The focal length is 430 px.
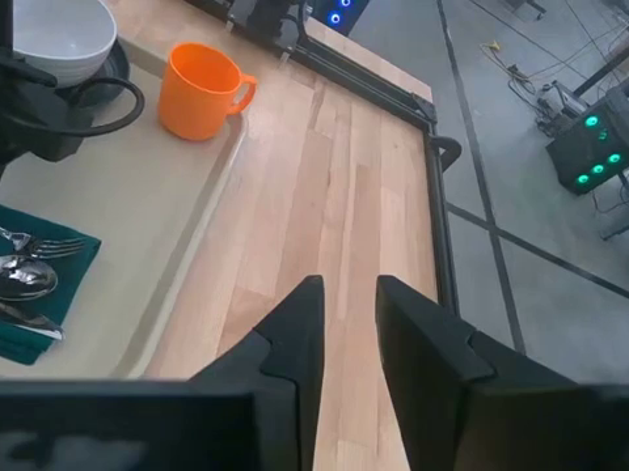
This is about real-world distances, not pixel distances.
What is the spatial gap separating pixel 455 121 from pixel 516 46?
2.14 meters

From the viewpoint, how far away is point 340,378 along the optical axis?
464 mm

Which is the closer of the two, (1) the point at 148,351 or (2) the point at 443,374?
(2) the point at 443,374

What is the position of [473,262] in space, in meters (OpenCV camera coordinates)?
(0.785, 0.133, 2.120)

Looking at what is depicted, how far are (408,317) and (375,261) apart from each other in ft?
1.66

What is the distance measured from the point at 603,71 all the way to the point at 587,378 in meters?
2.88

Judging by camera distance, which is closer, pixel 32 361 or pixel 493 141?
pixel 32 361

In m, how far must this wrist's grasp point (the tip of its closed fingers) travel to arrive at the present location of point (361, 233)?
0.50

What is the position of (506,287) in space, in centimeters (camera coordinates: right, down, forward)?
(95.5, 25.8, 213.9)

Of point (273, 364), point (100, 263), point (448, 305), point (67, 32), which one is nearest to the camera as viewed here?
point (273, 364)

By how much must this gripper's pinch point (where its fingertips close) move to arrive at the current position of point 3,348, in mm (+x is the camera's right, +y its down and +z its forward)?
(-247, 69, 210)

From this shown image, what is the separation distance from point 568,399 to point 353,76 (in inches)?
32.65

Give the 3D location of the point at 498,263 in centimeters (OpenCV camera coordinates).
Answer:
(94.7, 14.5, 221.2)

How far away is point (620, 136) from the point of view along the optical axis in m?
2.87

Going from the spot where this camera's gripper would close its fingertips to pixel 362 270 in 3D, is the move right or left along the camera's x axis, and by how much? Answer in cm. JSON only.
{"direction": "right", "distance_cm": 5.5}

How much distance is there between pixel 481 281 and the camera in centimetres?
206.5

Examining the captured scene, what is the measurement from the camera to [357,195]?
0.65 meters

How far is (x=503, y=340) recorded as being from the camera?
6.292 ft

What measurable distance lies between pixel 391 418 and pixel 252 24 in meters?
0.64

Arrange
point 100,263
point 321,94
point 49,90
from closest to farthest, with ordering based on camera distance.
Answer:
1. point 49,90
2. point 100,263
3. point 321,94

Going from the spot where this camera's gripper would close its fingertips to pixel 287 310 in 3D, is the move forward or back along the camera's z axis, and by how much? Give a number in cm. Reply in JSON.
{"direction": "back", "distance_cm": 2.0}

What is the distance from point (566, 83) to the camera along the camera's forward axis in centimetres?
402.6

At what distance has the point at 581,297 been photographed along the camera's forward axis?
2421mm

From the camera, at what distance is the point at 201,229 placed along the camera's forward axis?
17.91 inches

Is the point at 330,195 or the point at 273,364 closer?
the point at 273,364

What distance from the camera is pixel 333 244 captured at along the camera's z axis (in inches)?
22.34

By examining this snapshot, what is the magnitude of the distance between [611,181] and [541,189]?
74.0 centimetres
